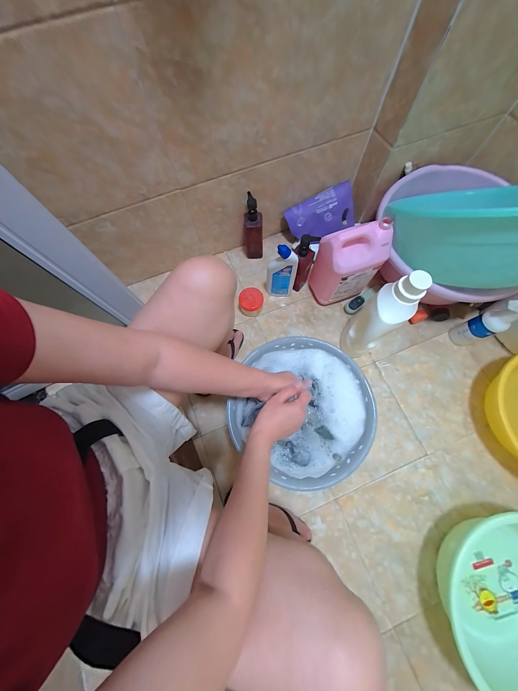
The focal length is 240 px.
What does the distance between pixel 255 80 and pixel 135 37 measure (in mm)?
208

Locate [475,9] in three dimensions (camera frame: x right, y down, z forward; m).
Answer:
(0.339, -0.525, 0.370)

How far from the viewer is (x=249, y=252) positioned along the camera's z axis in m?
0.727

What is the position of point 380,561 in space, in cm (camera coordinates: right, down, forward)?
(29.3, 52.4, 57.1)

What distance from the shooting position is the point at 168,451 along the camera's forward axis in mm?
443

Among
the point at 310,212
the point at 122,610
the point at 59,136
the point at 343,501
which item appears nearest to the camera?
the point at 122,610

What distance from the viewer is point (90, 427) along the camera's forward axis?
31.1 centimetres

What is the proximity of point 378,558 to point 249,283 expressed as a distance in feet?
2.633

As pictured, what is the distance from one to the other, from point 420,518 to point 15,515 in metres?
0.779

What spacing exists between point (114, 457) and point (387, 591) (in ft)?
2.295

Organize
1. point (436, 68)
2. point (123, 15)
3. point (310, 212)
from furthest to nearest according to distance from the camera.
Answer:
point (310, 212) > point (436, 68) > point (123, 15)

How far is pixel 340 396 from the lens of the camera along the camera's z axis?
0.490 m

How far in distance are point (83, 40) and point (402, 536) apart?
1001 mm

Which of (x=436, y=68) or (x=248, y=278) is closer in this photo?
(x=436, y=68)

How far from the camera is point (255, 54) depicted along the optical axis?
1.153 feet

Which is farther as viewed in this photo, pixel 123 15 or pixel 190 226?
pixel 190 226

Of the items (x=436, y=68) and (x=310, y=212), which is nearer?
(x=436, y=68)

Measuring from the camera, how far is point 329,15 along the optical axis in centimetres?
36.2

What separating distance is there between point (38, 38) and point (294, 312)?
2.098ft

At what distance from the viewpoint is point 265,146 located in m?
0.500

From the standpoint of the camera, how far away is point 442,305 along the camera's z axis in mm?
672

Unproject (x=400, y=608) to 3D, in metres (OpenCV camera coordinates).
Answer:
(0.325, 0.605, 0.544)

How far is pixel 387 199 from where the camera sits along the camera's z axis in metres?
0.608
